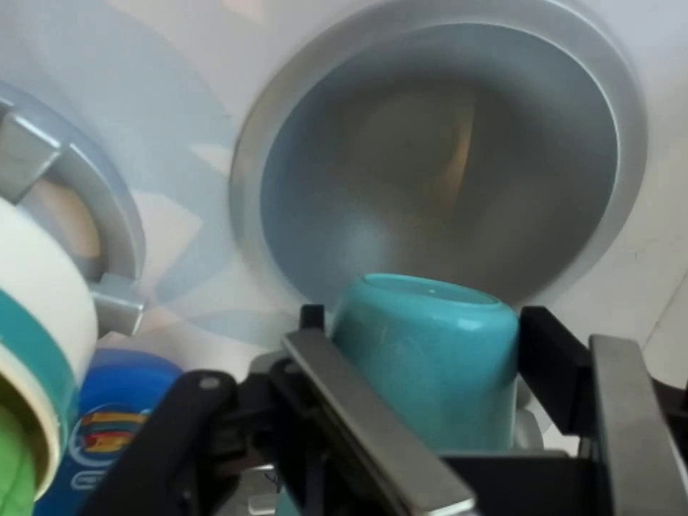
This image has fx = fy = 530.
[INFO] pixel x=600, y=477 camera distance: 8.9 centimetres
[INFO] farther target (the counter at x=182, y=230, pixel x=145, y=437): the counter at x=182, y=230
[INFO] camera-to-blue labelled container distance: 23.0 centimetres
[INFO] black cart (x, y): can't see any black cart
[INFO] pixel x=26, y=153 distance from lens: 15.7 centimetres
[INFO] sink position in the image: x=631, y=136
